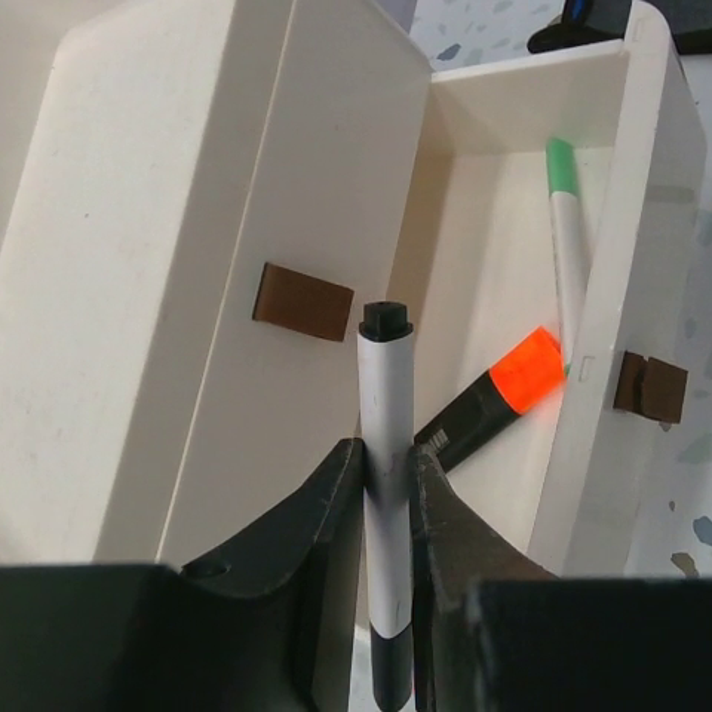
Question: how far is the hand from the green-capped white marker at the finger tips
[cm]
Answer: about 15 cm

